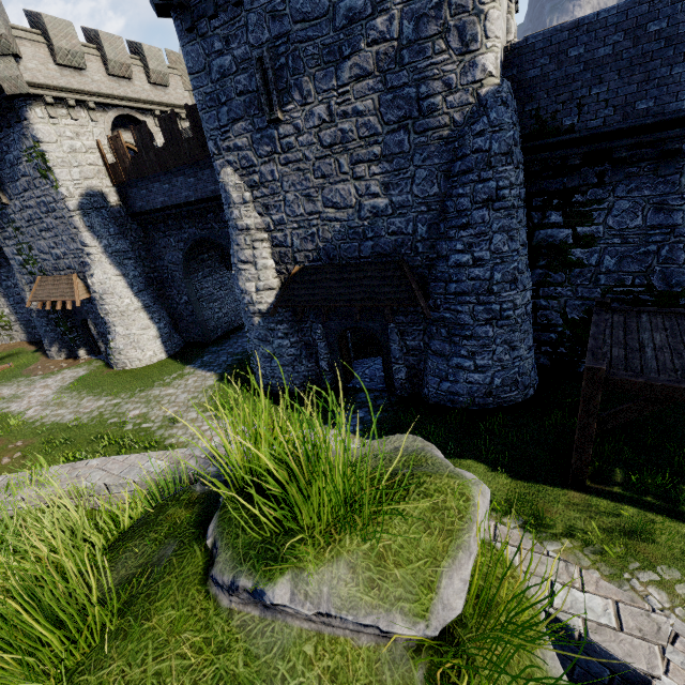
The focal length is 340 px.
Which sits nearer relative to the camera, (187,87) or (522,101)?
(522,101)

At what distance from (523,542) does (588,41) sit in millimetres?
11475

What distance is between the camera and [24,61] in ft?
50.1

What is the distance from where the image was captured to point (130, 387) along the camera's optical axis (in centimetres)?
1823

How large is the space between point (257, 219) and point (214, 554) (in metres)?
12.6

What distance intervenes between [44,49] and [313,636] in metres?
24.8

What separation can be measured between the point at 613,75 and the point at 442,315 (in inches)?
279

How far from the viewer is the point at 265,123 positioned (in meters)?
11.4

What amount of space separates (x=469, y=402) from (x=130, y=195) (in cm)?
2076

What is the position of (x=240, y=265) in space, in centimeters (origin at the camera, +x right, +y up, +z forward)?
(-413, 309, 1383)

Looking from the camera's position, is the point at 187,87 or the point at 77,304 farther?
the point at 187,87

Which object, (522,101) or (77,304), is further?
(77,304)

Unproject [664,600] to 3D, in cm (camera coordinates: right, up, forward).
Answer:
(556, -447, 593)

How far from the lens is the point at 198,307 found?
70.7 ft

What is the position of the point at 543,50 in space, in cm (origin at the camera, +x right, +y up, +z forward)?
(519, 754, 886)

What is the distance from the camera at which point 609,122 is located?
871 centimetres

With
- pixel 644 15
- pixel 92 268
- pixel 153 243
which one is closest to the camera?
pixel 644 15

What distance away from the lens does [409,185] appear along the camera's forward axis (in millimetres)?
10305

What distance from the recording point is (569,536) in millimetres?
7277

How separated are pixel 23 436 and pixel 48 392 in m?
4.88

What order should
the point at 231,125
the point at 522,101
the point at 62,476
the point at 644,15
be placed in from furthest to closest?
the point at 231,125
the point at 522,101
the point at 644,15
the point at 62,476

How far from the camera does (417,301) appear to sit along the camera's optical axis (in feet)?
35.4

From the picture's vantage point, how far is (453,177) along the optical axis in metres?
9.70
